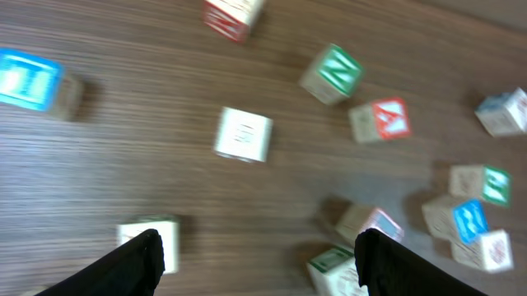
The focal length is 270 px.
Q: Which side is the green-edged cube near column 333, row 267 on compared to the pale cube near column 170, row 247 in the image, right or left?
A: Right
Q: Should the robot shift its gripper right or left to close the space between the gripper and the white cube near column 244, row 134?
A: Left
Q: Tell me if the pale cube near column 170, row 247 is up or down from the white cube near column 244, row 134 in this photo.
A: Down
Q: Taking the green-edged cube near column 333, row 267 as the starting point, is the white cube near column 244, row 134 up or down in the frame?
A: Up
